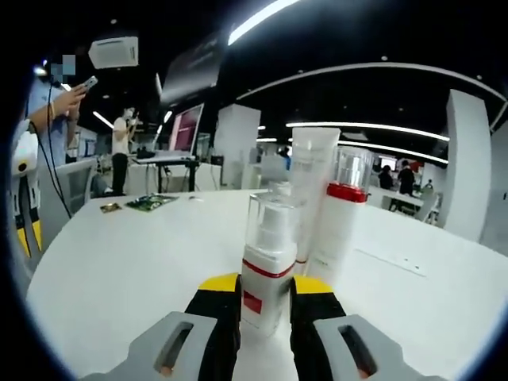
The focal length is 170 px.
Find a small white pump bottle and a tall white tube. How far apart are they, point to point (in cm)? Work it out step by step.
Small white pump bottle: pixel (266, 266), depth ≈ 8.6 cm
Tall white tube: pixel (310, 190), depth ≈ 17.0 cm
Difference across the image ≈ 6.5 cm
Depth difference = 17.0 - 8.6 = 8.4 cm
Total distance = √(difference across the image² + depth difference²) = √(6.5² + 8.4²) = 10.6 cm
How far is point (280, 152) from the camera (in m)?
5.05
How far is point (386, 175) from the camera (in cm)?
315.8
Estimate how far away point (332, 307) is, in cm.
6.6
